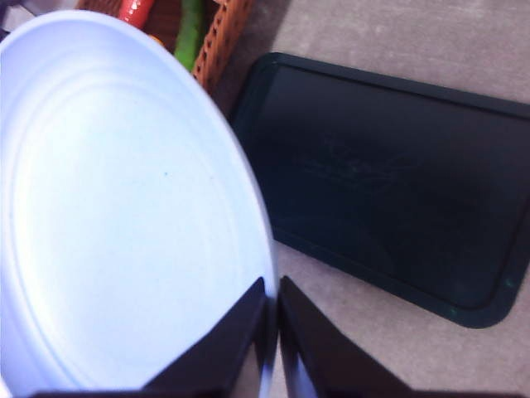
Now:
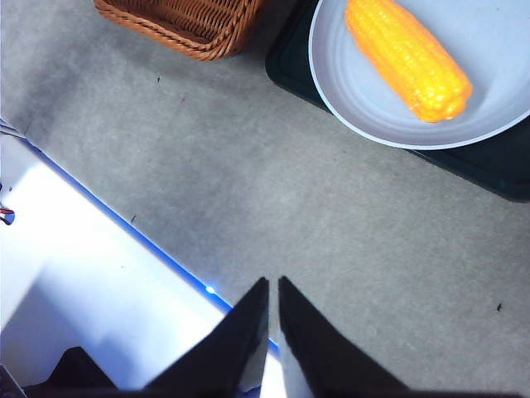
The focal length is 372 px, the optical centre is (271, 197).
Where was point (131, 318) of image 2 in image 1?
out of view
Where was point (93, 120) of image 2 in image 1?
hidden
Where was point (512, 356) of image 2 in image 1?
out of view
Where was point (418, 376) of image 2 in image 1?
out of view
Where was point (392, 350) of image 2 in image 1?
out of view
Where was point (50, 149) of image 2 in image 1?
out of view
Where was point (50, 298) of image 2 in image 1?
out of view
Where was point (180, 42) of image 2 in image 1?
hidden
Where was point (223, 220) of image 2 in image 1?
hidden
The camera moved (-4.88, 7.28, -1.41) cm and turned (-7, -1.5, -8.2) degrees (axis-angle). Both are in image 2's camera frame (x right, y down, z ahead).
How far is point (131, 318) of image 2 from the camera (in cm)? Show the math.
Match in image 1: out of view, so can't triangulate
Estimated depth ≈ 37.8 cm
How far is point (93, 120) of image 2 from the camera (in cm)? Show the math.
Match in image 1: hidden, so can't triangulate
Estimated depth ≈ 44.5 cm
